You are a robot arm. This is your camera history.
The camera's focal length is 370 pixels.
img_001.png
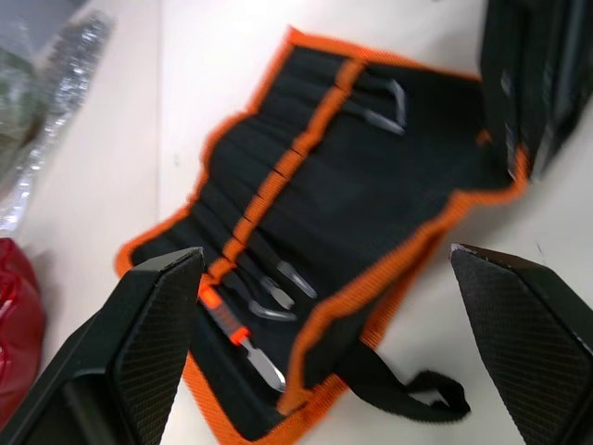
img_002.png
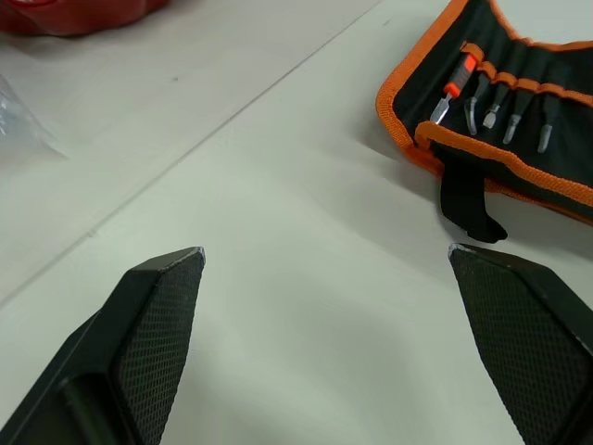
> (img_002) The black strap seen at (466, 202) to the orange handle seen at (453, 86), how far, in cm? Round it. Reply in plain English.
The vector from the black strap seen at (466, 202) to the orange handle seen at (453, 86) has a length of 7 cm.
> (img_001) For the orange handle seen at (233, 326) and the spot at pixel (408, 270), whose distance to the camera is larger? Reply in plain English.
Comparing how far the orange handle seen at (233, 326) and the spot at pixel (408, 270) are from the camera, the farther is the orange handle seen at (233, 326).
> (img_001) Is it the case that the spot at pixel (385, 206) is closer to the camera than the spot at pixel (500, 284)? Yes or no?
No
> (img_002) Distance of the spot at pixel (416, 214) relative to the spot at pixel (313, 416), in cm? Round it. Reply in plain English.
The vector from the spot at pixel (313, 416) to the spot at pixel (416, 214) has a length of 11 cm.
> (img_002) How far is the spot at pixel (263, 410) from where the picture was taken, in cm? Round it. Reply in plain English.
The range from the camera to the spot at pixel (263, 410) is 12 cm.
